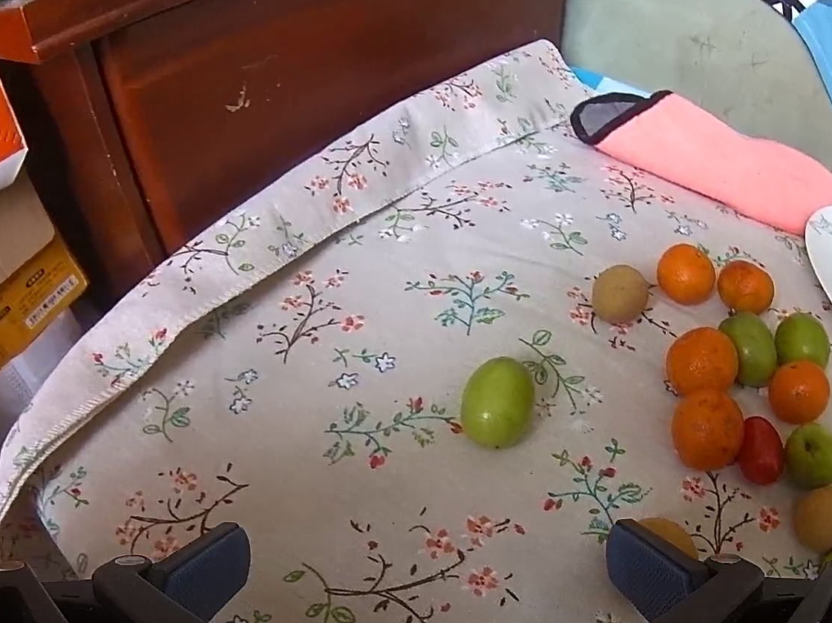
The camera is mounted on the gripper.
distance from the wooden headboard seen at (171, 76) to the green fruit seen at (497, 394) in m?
0.213 m
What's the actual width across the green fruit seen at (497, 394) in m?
0.026 m
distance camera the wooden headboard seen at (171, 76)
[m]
0.214 m
